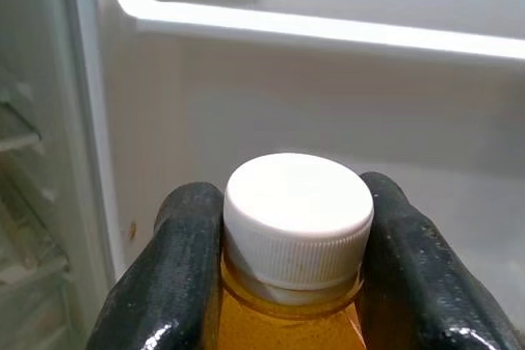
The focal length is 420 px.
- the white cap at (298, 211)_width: 1.0 inches
